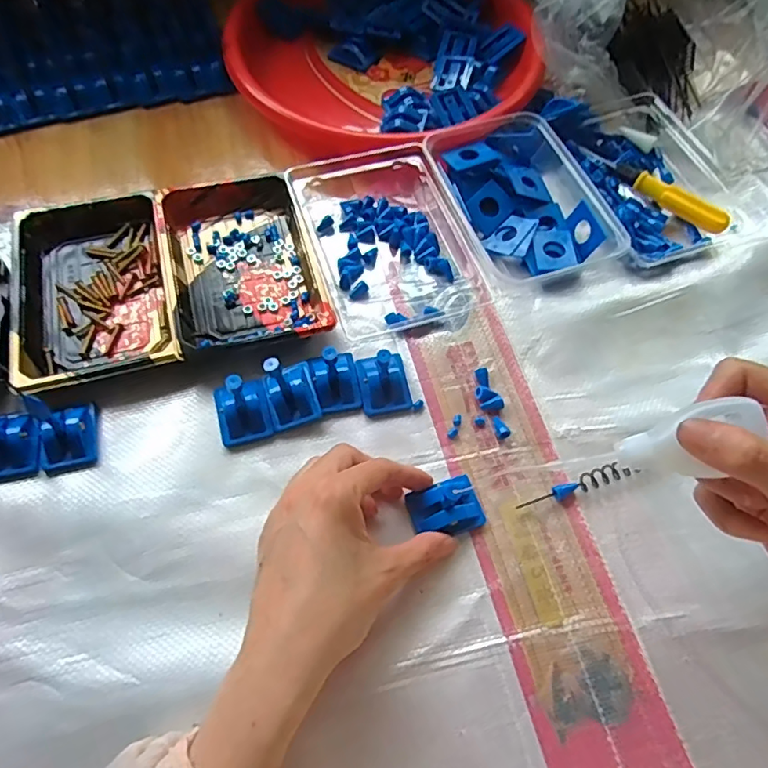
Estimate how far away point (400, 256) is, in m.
0.419
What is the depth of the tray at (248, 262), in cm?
42.0
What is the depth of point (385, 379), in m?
0.376
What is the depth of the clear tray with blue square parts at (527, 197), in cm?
44.9
